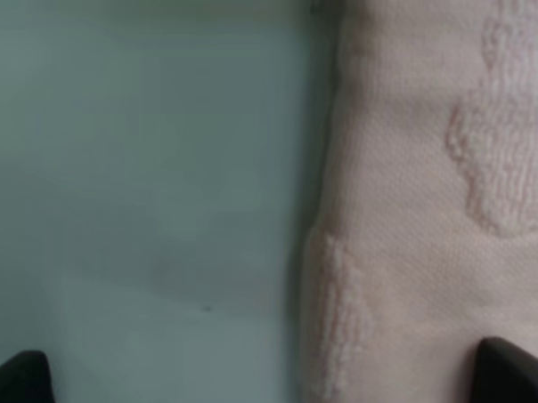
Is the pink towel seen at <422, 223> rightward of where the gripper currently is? yes
